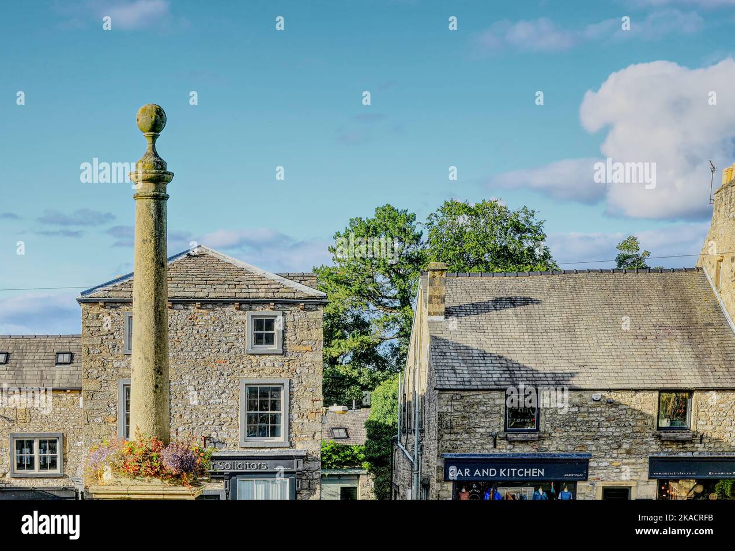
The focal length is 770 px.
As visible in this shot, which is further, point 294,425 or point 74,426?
point 74,426

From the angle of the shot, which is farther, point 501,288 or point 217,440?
point 501,288

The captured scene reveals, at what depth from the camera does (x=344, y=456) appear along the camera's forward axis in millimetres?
33343

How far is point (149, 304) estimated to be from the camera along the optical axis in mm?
10936

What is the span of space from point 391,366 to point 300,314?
66.6ft

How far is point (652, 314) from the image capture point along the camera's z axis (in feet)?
83.0

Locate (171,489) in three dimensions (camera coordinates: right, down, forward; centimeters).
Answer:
(-264, 288, 1029)

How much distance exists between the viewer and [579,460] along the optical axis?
885 inches

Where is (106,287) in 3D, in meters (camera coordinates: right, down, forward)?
(-7.31, 0.33, 21.47)

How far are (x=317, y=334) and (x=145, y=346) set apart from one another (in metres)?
11.0

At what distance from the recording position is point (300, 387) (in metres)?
21.6

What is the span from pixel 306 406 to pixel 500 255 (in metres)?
20.4

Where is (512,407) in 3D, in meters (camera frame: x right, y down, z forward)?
(4.28, 3.91, 22.63)

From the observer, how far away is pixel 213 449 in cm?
2092

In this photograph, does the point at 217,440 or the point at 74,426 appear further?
the point at 74,426

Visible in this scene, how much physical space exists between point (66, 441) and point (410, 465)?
40.5 ft

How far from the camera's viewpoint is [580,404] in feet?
74.5

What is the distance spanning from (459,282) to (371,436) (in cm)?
998

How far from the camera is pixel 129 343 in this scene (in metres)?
21.3

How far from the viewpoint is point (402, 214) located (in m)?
42.1

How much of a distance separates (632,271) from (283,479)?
14.3 metres
